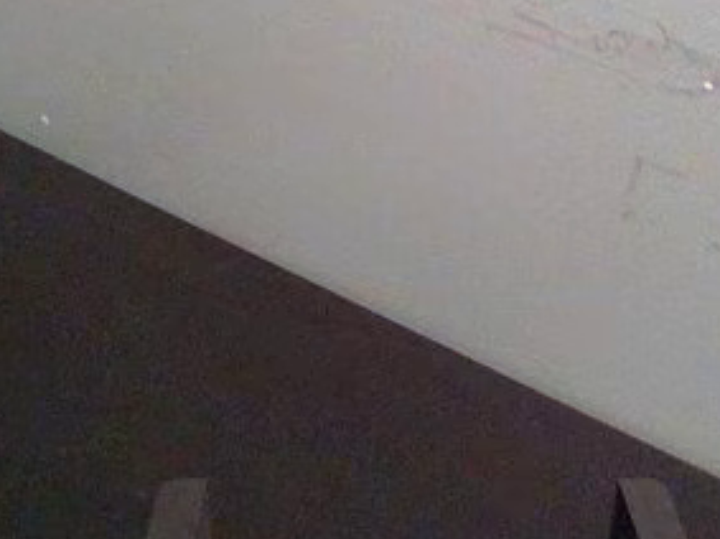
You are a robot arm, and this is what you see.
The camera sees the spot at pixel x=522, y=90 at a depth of 401 mm.
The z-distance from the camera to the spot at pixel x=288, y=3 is 413 mm.
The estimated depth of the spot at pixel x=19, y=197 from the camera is 430 mm.
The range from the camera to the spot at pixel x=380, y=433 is 394 mm.
